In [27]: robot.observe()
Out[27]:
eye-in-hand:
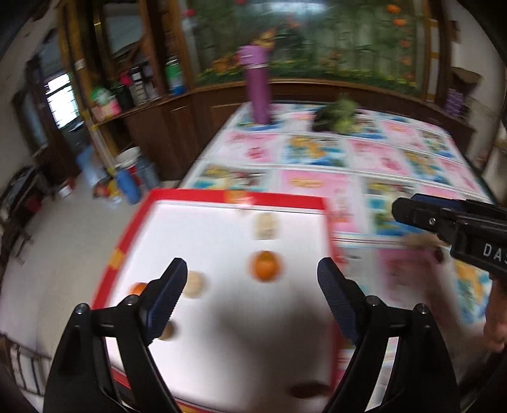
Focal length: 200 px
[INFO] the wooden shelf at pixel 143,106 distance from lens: 1137 mm
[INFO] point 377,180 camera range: 291 mm
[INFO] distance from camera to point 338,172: 315 mm
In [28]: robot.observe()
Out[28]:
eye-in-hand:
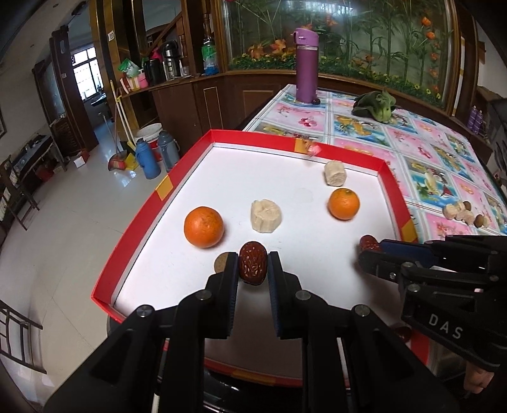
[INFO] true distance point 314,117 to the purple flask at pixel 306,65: 165 mm
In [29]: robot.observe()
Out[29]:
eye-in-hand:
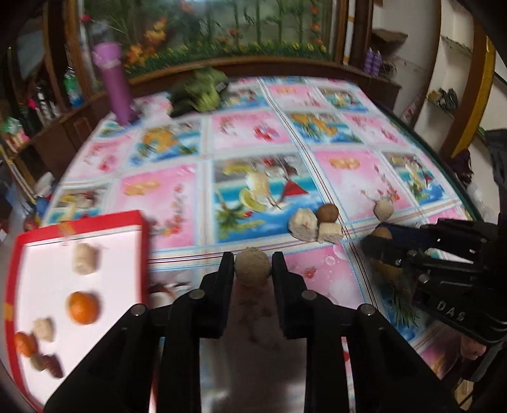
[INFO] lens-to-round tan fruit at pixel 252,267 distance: 116 mm
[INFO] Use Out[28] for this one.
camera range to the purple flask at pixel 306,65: 387 mm
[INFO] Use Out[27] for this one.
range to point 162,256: 220 mm
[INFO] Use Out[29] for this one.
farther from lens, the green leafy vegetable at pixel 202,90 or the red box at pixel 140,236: the green leafy vegetable
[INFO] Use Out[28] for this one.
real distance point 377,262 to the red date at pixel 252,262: 86 mm
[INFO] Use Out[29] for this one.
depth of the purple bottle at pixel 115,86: 284 mm
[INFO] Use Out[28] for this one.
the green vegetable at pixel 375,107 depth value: 359 mm
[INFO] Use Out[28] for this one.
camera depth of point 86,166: 1941 mm
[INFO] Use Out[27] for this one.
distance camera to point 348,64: 906 mm
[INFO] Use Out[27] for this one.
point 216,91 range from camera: 1138 mm
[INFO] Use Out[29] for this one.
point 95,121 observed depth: 906 mm
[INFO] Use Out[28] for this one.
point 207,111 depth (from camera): 1307 mm
